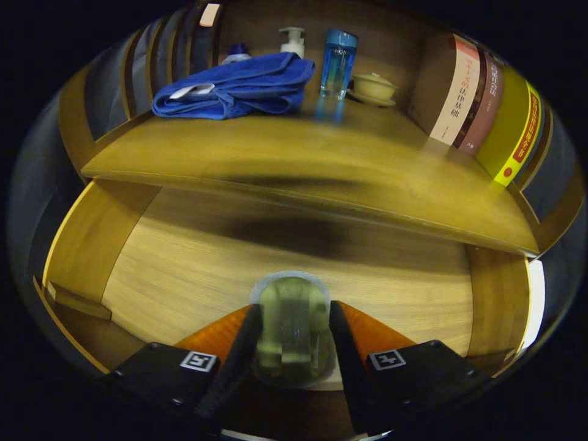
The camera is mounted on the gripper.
3D dist the folded blue towel near (236,89) to the open drawer near (190,256) - 8.3 in.
the open drawer near (190,256) depth estimate - 7.9 in.
camera depth of the small lidded cream bowl near (373,87) - 9.4 in.
the brown wooden countertop near (288,166) to the small lidded cream bowl near (373,87) straight line - 10.8 in.
estimated 3D distance, the surface at (345,248) to the surface at (271,104) - 7.8 in.
depth difference (the surface at (275,138) farther than the brown wooden countertop near (288,166)) - 1.0 in.
camera depth of the folded blue towel near (236,89) - 6.0 in.
line length the surface at (236,152) to the surface at (350,171) - 3.3 in.
